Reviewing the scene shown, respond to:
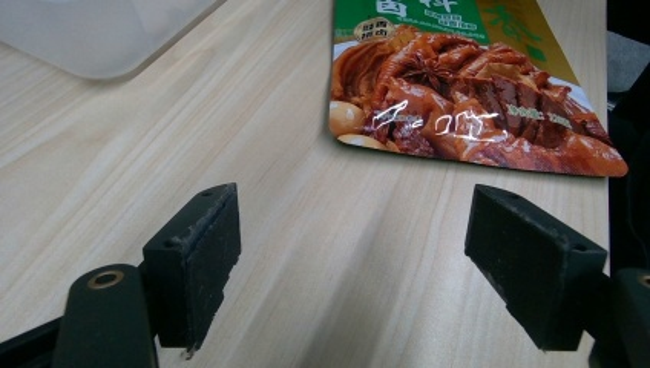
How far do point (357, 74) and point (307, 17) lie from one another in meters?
0.071

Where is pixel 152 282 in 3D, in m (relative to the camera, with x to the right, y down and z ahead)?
(-0.034, 0.020, 0.066)

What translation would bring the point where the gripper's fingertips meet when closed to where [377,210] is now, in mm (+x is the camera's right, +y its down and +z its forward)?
(15, 6, 42)

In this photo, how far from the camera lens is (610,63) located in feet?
4.524

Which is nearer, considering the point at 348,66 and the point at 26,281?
the point at 26,281

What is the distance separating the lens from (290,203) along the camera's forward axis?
0.496 feet

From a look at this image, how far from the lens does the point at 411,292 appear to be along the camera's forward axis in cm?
13.6

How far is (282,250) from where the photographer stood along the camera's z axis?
5.48 inches

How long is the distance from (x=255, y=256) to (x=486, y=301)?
0.098 metres

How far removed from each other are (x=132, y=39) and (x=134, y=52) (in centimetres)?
1.7

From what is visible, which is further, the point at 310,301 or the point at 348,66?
the point at 348,66

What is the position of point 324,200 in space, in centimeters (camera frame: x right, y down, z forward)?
(0.0, 0.8, 15.4)

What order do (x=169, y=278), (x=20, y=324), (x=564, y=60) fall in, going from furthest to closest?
1. (x=564, y=60)
2. (x=20, y=324)
3. (x=169, y=278)

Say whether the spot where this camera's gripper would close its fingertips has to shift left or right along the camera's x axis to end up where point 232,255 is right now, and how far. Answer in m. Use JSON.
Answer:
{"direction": "left", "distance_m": 0.036}

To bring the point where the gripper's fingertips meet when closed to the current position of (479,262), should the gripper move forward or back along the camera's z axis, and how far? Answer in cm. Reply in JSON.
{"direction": "back", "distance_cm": 1.9}

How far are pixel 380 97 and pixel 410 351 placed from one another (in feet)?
0.396

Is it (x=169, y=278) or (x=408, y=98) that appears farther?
(x=408, y=98)

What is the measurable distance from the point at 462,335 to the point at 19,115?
0.222 meters

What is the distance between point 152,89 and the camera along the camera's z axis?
0.176 metres

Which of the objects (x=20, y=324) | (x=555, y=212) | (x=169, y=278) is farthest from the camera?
(x=555, y=212)

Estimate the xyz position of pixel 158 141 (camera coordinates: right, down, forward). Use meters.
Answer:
(-0.079, -0.020, 0.160)

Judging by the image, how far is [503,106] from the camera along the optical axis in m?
0.180

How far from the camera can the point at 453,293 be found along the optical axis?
13.8 cm

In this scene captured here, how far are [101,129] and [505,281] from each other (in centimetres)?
17.8

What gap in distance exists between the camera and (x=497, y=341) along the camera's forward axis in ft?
0.426

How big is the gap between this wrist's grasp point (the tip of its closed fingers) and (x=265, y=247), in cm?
4.8

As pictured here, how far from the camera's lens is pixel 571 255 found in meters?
0.065
